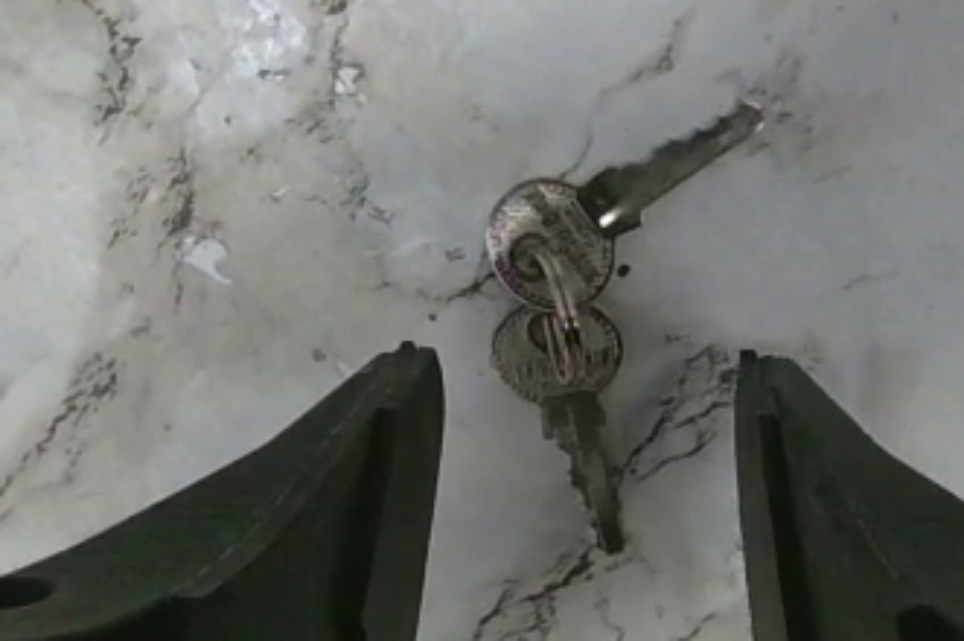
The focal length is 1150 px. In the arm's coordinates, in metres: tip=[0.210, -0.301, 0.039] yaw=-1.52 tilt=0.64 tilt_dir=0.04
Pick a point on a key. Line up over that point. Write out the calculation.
Key: pixel (566, 222)
Spot straight below the gripper: (593, 329)
Offset right in the picture: about -0.004 m
Offset up in the picture: about 0.016 m
Picture right, in the arm's axes = (cos(yaw), sin(yaw)) = (cos(-1.52), sin(-1.52)) = (0.051, -0.999)
Picture up, in the arm's axes = (-sin(yaw), cos(yaw)) = (0.999, 0.051)
Move = offset right * picture right + offset up * picture up = -0.004 * (0.051, -0.999) + 0.016 * (0.999, 0.051) = (0.016, 0.005) m
New position = tip + move = (0.210, -0.301) + (0.016, 0.005) = (0.226, -0.296) m
Length of the move = sqrt(0.016^2 + 0.005^2) = 0.017 m
Lined up already (within 0.02 m)? 0.017 < 0.02, so yes
